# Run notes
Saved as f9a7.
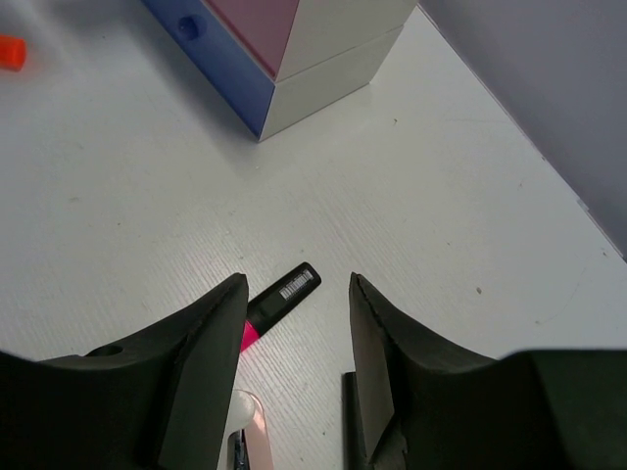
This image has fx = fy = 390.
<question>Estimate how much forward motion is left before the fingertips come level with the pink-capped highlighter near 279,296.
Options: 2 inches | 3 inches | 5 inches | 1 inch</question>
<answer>3 inches</answer>
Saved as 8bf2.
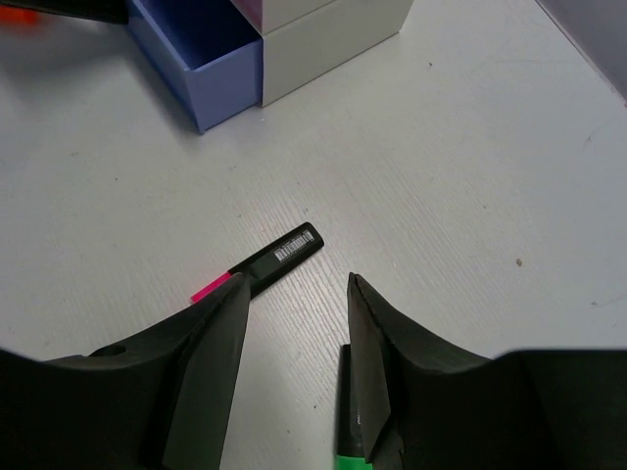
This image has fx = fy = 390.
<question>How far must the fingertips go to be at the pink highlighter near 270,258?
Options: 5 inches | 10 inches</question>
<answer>5 inches</answer>
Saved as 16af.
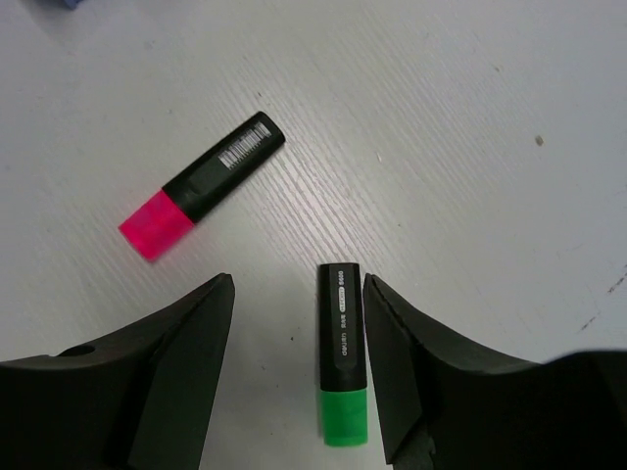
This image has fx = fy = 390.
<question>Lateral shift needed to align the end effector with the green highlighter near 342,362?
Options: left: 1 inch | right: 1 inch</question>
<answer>right: 1 inch</answer>
